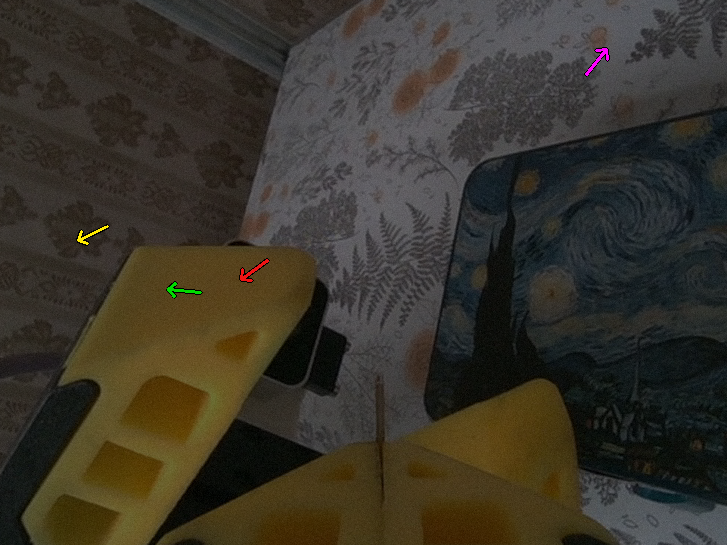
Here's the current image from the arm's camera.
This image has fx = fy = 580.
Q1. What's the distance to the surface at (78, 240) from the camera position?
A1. 66.7 cm

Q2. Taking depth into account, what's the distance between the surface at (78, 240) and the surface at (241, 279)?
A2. 65.2 cm

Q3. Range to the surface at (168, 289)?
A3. 9.4 cm

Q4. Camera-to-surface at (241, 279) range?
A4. 9.4 cm

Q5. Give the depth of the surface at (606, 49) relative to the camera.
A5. 33.5 cm

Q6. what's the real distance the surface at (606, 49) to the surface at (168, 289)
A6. 32.9 cm

